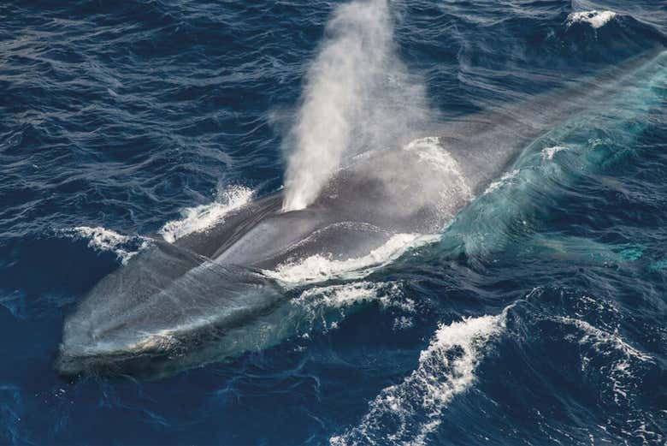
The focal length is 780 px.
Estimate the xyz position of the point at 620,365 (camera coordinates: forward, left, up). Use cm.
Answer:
(2544, -933, -464)

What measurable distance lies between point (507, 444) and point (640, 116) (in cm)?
2469

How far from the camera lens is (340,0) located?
180 ft

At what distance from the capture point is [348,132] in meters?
39.2

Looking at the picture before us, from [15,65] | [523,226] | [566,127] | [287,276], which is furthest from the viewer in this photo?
[15,65]

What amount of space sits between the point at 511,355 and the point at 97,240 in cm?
1661

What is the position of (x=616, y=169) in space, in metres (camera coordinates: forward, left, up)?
(37.44, -13.52, 2.58)

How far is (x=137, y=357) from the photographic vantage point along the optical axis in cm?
2416

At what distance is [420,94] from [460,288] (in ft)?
59.3

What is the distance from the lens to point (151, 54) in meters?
48.4

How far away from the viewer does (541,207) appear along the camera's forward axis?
34.4 m

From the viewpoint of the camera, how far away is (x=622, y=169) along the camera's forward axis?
37.4m

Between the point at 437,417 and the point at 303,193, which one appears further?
the point at 303,193

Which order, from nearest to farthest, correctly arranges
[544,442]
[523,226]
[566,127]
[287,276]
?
1. [544,442]
2. [287,276]
3. [523,226]
4. [566,127]

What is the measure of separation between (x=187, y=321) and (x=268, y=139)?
650 inches

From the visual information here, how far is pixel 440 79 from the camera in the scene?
4612 cm

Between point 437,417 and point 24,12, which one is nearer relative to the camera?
point 437,417

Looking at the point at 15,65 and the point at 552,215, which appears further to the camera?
the point at 15,65

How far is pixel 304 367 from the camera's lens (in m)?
25.6

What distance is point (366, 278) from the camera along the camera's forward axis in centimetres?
2888

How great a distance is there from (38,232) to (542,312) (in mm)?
20117

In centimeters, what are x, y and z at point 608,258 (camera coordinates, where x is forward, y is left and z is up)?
(3097, -1088, -142)

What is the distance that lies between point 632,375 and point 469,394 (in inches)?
211
